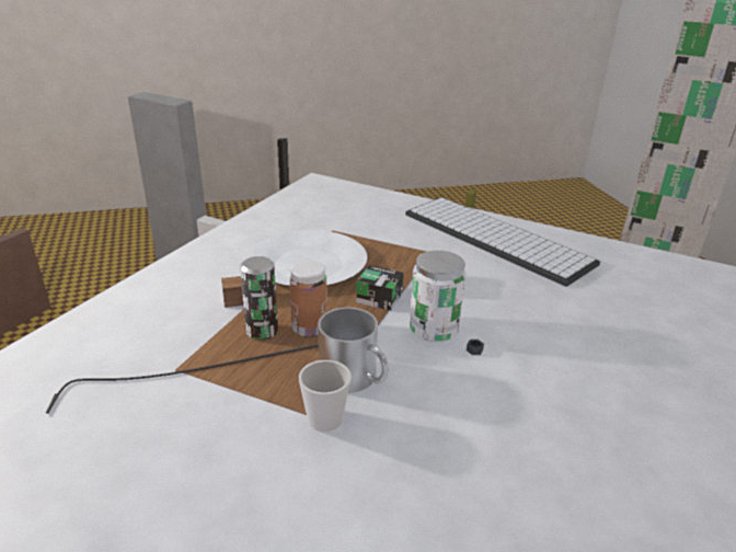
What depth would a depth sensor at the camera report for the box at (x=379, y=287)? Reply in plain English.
About 41.1 inches from the camera.
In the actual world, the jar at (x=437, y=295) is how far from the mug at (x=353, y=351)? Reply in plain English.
The distance is about 7.1 inches.
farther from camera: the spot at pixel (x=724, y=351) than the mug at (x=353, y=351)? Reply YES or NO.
YES.
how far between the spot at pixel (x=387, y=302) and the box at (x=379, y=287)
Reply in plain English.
1.3 inches
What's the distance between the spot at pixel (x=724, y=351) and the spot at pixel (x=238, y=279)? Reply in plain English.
About 33.1 inches.
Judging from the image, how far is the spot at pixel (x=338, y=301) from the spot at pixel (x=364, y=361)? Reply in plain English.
Looks like 9.8 inches.
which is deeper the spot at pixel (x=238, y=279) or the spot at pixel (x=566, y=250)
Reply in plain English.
It would be the spot at pixel (x=566, y=250).
